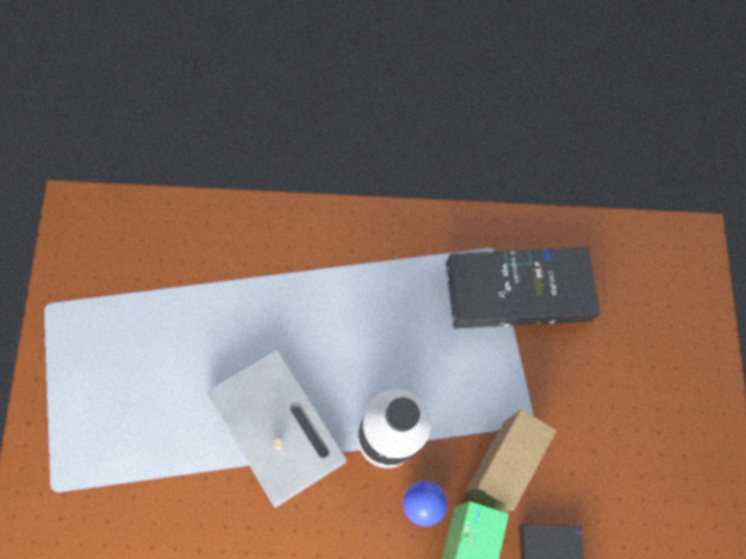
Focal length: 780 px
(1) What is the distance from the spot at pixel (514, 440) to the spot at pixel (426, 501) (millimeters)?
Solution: 103 mm.
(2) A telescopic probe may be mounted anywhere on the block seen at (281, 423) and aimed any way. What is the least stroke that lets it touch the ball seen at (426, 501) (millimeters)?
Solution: 66 mm.
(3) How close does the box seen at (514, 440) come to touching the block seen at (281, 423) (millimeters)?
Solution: 124 mm.
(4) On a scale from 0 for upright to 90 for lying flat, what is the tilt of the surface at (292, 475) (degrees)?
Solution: 90°.
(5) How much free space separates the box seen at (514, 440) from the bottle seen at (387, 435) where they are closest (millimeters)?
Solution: 64 mm.
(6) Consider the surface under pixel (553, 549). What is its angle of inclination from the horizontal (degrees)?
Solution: 0°.
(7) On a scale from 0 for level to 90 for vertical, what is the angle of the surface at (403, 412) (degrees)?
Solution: 0°.
